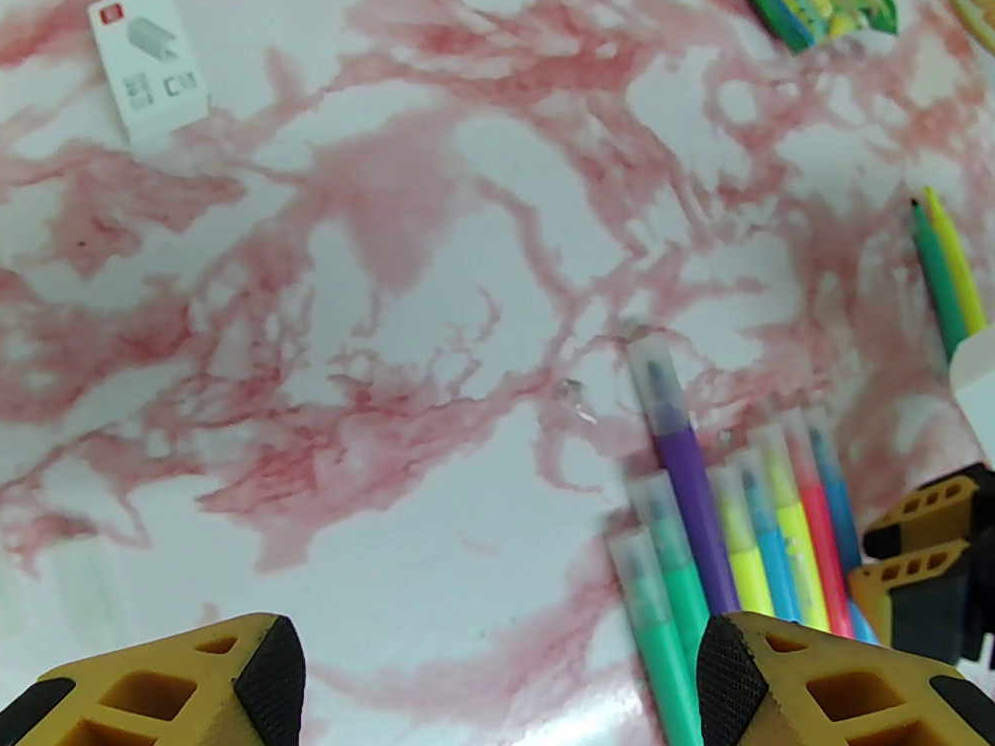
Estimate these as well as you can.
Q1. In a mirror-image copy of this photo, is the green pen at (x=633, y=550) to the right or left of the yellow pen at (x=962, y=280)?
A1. Right

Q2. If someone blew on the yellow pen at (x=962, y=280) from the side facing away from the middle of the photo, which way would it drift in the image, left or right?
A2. Left

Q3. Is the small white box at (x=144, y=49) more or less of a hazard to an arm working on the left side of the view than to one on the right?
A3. More

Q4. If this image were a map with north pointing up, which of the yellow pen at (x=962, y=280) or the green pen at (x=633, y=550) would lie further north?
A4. The yellow pen

